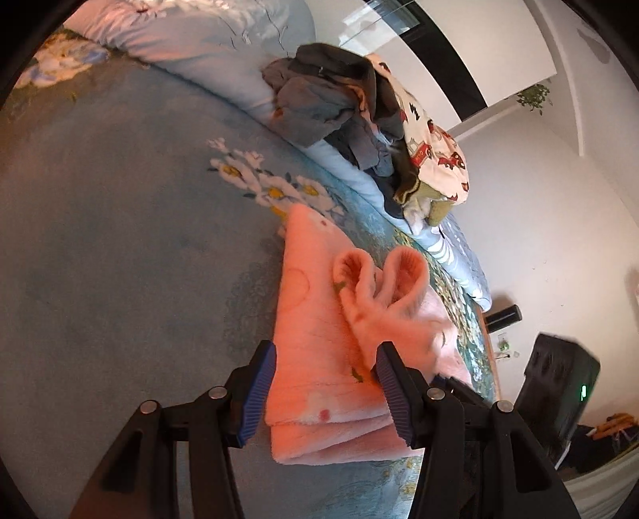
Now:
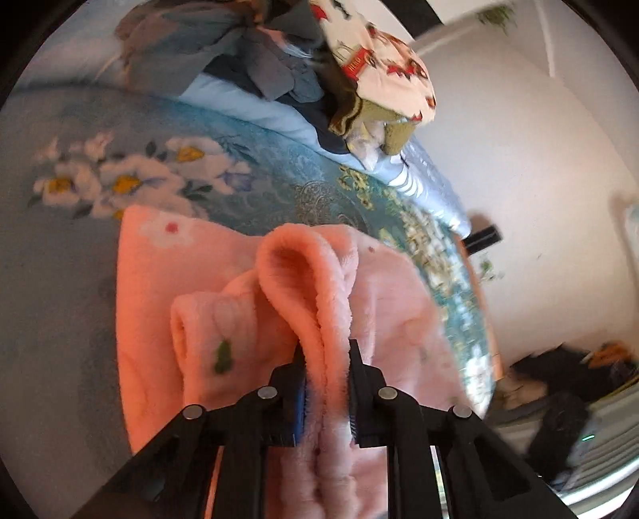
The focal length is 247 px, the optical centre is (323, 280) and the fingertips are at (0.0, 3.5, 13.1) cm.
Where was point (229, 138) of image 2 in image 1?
[330, 188]
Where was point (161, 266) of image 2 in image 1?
[320, 239]
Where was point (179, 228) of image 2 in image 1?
[327, 225]
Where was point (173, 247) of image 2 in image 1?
[325, 233]
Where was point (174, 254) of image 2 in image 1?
[325, 237]
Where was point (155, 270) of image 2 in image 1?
[316, 239]
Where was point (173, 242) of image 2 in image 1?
[325, 230]
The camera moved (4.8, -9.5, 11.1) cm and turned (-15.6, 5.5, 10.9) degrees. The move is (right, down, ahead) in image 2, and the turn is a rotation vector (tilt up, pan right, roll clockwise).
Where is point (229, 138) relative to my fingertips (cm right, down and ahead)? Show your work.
In image 1: (330, 188)
Lens distortion: too large to triangulate
Depth ≈ 24.4 cm
Right of the camera ≈ -11.3 cm
Down from the camera ≈ -17.1 cm
Offset = (right, down, depth) - fingertips = (-11.3, -17.1, 24.4) - (0.0, 3.5, 13.1) = (-11.3, -20.6, 11.3) cm
Between the fingers? no
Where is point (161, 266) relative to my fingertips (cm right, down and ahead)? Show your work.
In image 1: (320, 239)
Lens distortion: too large to triangulate
Depth ≈ 11.4 cm
Right of the camera ≈ -8.9 cm
Down from the camera ≈ -0.8 cm
Offset = (right, down, depth) - fingertips = (-8.9, -0.8, 11.4) - (0.0, 3.5, 13.1) = (-8.9, -4.3, -1.7) cm
Between the fingers? no
